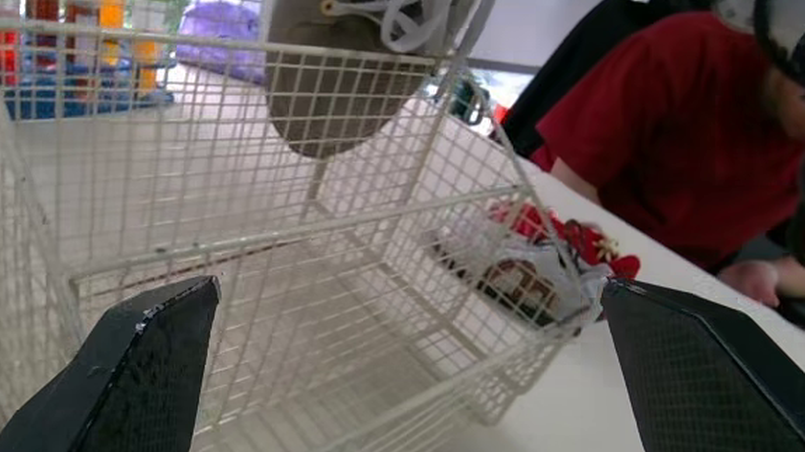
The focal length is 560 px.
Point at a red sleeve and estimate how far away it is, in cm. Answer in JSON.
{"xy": [616, 108], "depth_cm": 88.5}
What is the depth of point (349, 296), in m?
0.39
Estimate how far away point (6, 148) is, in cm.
14.3
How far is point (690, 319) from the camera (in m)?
0.07
